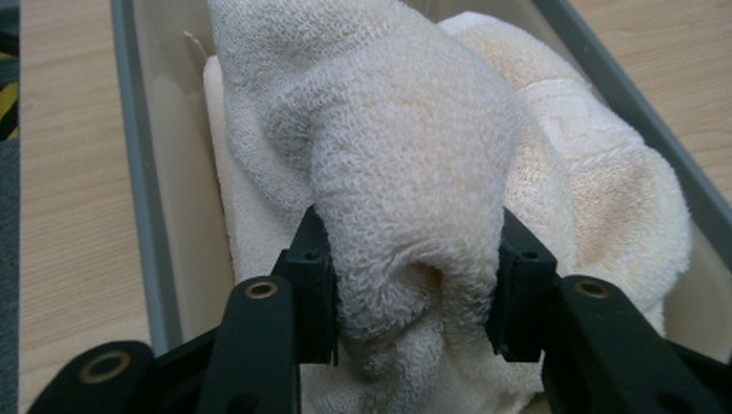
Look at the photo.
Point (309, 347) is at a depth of 78 mm.
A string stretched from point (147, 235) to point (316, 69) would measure 77 mm.
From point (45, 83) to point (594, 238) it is 337 mm.
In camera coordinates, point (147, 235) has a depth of 120 mm.
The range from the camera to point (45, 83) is 256 mm.
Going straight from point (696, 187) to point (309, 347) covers 145 mm.
